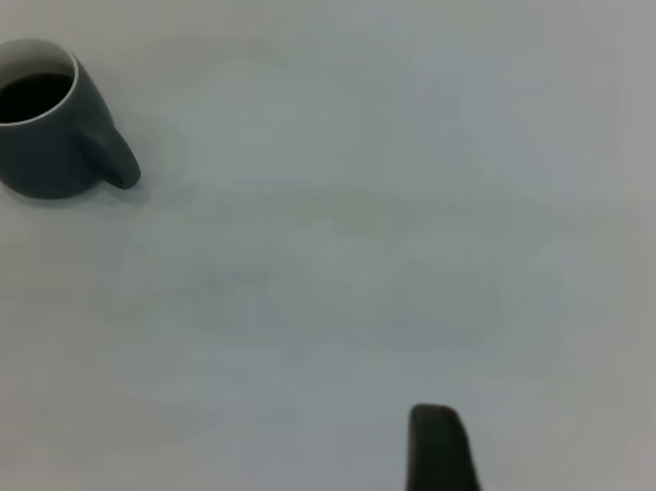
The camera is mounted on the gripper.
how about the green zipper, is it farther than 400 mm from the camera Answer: I don't see the green zipper anywhere in the frame.
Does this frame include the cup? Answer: yes
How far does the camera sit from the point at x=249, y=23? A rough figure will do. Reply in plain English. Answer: Close to 660 mm.
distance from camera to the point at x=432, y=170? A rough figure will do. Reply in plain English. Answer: It's about 585 mm away.
